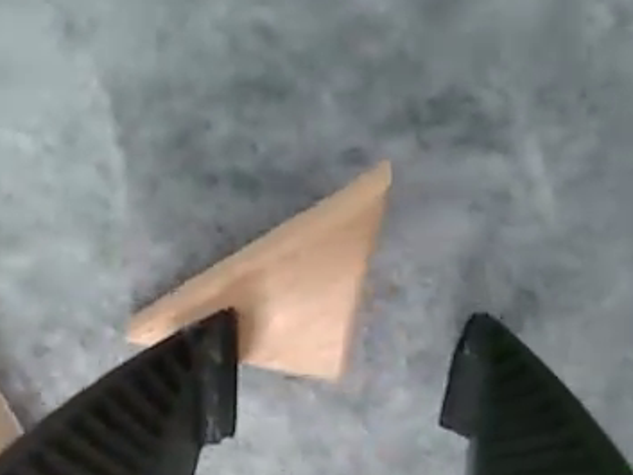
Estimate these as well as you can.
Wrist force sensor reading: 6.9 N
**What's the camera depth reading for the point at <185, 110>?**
4 in

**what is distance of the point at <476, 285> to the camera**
5 in

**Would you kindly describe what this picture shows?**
A light brown, triangular piece lies on a mottled grey surface, with two dark ridged gripper fingers reaching in from the bottom of the picture.

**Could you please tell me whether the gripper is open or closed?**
It is open

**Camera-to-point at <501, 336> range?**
5 in

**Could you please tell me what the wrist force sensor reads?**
The wrist force sensor reads 6.9 N.

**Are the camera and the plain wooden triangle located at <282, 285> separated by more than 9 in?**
No

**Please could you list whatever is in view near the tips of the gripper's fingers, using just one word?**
Triangle

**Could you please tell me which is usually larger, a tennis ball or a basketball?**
A basketball

